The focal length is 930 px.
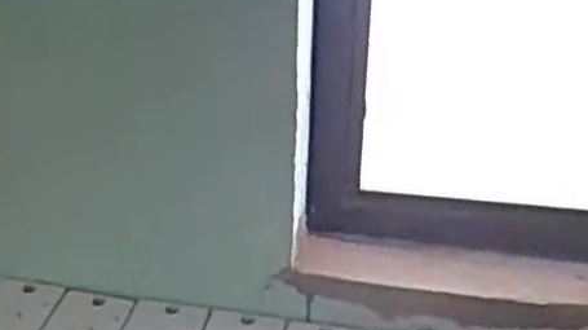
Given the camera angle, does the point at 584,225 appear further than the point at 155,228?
Yes

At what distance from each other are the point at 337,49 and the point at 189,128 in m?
0.21

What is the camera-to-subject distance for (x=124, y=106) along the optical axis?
0.53m

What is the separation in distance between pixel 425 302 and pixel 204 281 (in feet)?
0.58

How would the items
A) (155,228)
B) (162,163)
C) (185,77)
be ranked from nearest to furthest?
(185,77), (162,163), (155,228)

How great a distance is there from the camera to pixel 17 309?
76.0 centimetres

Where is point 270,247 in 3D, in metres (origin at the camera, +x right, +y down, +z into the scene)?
(-0.019, 0.066, 0.741)

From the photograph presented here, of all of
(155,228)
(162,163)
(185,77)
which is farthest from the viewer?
(155,228)

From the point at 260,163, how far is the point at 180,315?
0.520ft

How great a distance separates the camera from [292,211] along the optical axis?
74.1cm

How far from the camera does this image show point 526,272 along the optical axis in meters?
0.78

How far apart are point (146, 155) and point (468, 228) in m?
0.33

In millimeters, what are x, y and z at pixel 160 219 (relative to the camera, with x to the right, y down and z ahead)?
(-99, 40, 692)

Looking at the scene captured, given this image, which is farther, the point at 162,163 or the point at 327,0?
the point at 327,0

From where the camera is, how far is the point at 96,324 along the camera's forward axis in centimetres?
72.9

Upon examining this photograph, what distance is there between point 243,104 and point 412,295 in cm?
22.7

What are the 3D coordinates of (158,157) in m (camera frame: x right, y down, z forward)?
(-0.089, -0.005, 0.609)

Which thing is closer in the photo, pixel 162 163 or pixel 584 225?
pixel 162 163

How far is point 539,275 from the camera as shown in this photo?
770mm

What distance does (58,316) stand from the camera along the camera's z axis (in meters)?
0.73

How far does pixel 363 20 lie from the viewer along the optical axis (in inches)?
31.05

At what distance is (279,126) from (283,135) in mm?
12

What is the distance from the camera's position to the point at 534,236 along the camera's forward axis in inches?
32.09
